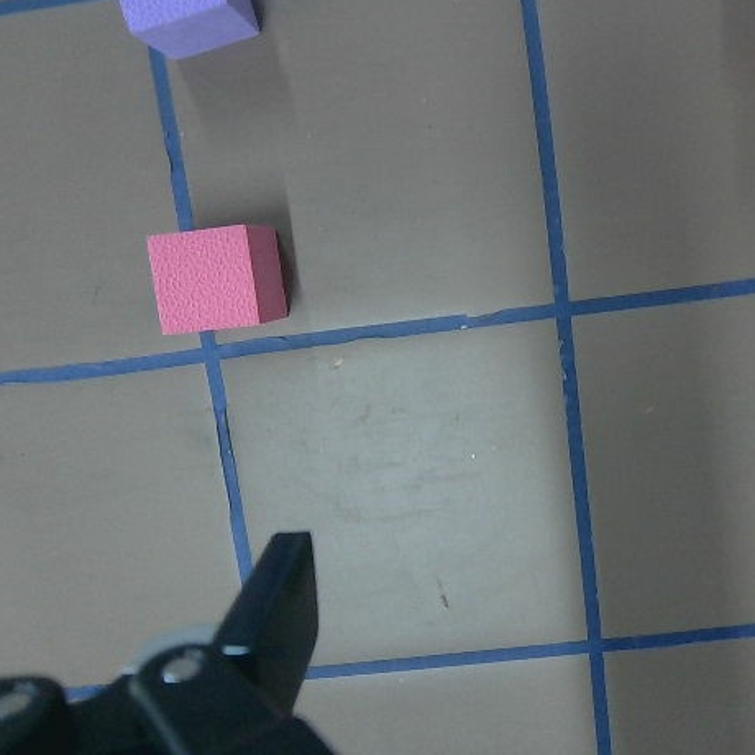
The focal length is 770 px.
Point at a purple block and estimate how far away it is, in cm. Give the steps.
Location: (186, 12)
Endpoints: (123, 13), (253, 13)
Size in the image = 253 - 123 = 130 px
Real size ≈ 7.5 cm
Depth = focal length · real size / size in the image = 770 · 7.5 / 130 = 44.4 cm
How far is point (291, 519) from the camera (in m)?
0.54
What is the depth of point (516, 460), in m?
0.53
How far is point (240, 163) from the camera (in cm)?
50.1
